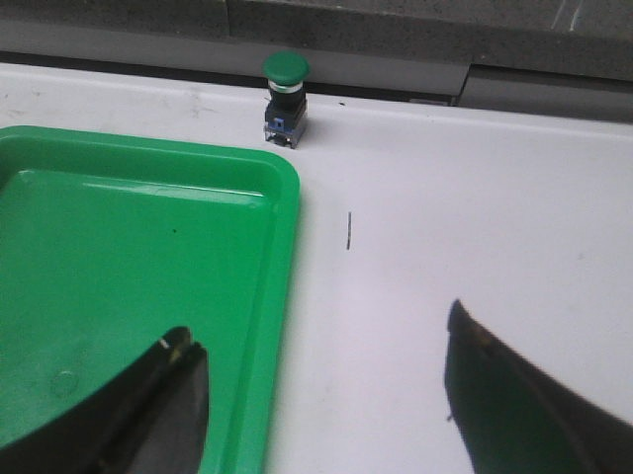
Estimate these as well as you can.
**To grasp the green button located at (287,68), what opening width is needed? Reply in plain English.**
The estimated width of the green button located at (287,68) is 1.5 inches.

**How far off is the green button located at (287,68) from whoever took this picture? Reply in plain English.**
The range from the camera to the green button located at (287,68) is 15.6 inches.

